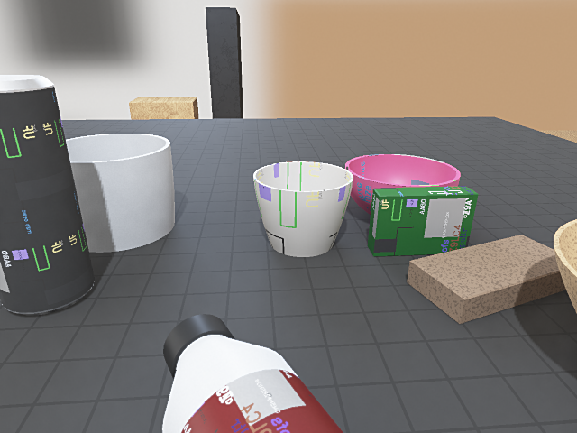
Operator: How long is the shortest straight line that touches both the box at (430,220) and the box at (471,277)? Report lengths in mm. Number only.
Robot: 16
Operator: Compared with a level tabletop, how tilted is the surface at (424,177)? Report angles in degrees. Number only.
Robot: 71
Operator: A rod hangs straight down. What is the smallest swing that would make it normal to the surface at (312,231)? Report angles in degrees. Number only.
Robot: 76
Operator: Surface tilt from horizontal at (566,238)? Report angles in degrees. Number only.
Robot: 69
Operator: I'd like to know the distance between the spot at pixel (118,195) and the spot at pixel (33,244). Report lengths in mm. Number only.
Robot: 84
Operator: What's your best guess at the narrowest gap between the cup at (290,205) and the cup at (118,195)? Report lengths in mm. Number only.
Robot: 74
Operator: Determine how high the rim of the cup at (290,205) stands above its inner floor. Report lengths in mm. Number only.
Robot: 54
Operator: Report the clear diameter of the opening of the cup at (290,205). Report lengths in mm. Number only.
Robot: 74
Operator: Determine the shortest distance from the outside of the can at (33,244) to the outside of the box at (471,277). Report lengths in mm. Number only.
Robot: 210
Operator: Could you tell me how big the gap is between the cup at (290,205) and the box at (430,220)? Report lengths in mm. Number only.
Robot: 16
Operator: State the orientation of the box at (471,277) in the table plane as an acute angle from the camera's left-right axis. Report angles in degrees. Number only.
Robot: 23
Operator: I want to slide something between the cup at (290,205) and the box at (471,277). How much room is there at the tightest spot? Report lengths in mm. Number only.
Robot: 61
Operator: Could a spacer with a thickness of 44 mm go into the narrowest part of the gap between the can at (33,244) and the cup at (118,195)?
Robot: no
